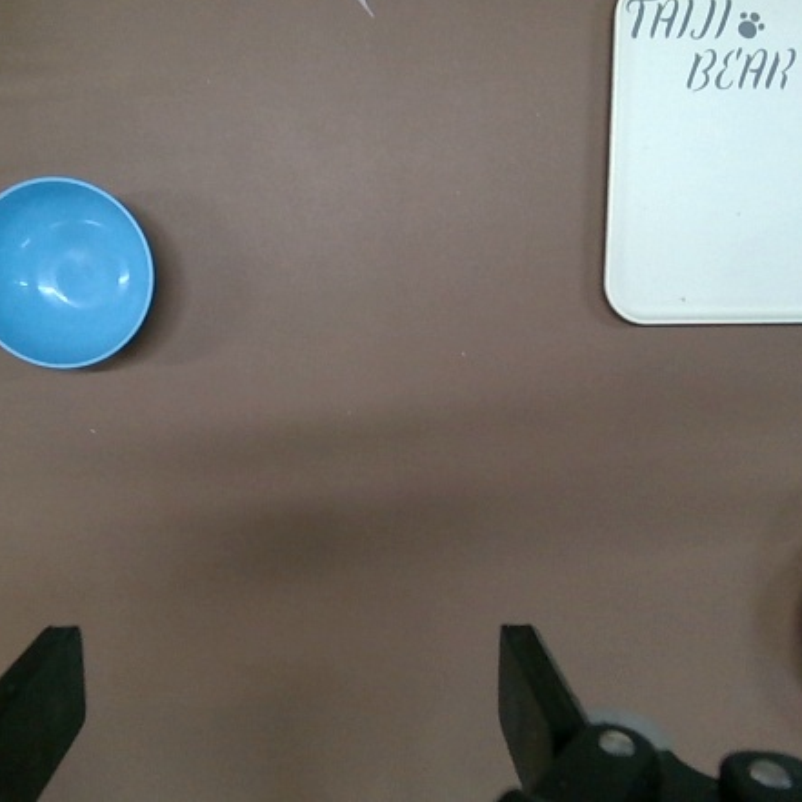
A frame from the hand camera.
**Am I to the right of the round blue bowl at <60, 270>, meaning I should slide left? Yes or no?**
Yes.

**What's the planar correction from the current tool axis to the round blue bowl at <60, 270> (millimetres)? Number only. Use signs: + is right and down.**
(-200, -108)

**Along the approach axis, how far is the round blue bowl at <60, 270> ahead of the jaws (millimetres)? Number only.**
379

